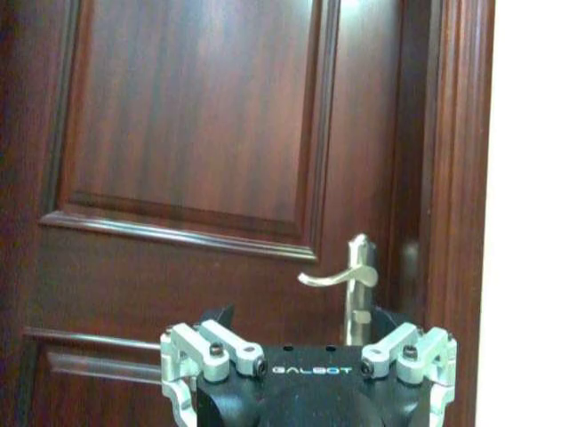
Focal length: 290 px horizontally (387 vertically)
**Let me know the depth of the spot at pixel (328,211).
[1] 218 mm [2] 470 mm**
2

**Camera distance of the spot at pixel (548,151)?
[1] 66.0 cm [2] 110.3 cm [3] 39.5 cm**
3

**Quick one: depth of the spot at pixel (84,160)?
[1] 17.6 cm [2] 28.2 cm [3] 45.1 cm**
3

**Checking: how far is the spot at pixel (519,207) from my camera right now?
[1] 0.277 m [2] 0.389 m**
2

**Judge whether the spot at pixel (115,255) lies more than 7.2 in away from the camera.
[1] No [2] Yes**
2

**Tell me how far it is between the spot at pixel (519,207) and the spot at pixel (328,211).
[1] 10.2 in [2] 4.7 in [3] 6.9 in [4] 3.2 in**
1

